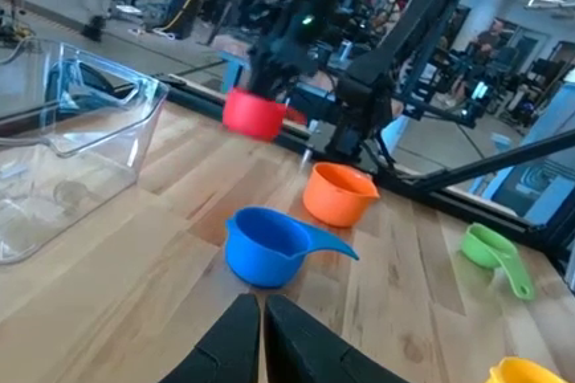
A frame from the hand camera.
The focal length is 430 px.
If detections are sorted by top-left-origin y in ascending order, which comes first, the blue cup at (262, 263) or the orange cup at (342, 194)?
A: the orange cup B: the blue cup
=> A: the orange cup
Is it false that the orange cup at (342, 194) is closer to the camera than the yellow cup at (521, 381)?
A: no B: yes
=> B: yes
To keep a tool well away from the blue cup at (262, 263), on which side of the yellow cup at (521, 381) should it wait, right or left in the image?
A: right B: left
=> A: right
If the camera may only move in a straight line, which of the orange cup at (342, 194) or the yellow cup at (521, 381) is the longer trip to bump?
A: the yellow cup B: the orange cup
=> B: the orange cup
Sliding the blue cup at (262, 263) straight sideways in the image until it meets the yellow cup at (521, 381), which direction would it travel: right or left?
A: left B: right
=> B: right
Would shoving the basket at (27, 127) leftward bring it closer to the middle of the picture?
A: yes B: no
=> B: no
